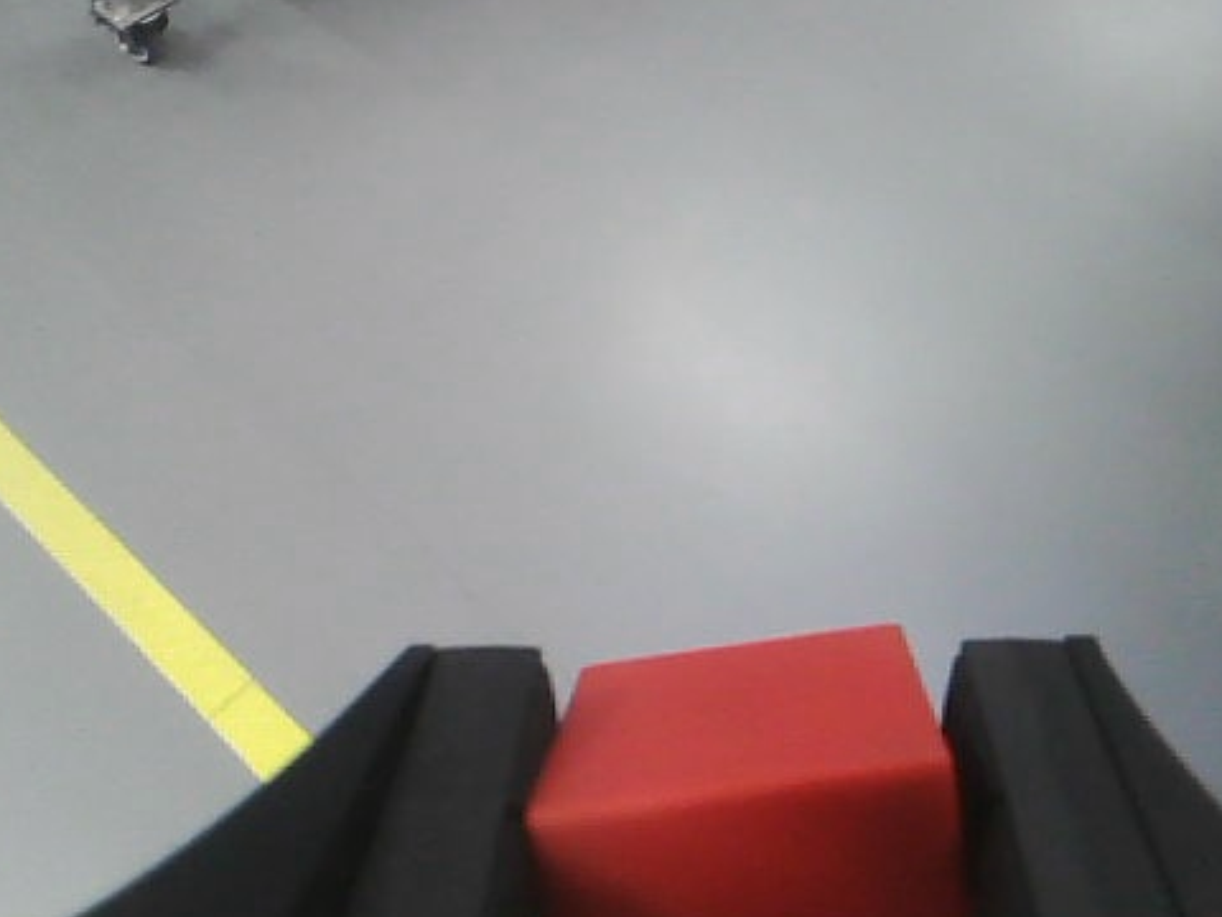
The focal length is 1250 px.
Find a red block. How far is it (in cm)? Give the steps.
Location: (747, 813)
Endpoints: (547, 898), (958, 847)
Size in the image = sqrt((958 - 547)^2 + (898 - 847)^2) = 414 px
Physical size: about 3.5 cm
Distance from the camera = focal length * physical size / size in the image = 1250 * 3.5 / 414 = 10.6 cm
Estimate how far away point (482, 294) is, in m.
1.482
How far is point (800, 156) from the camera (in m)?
1.608
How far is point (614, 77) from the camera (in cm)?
169.5
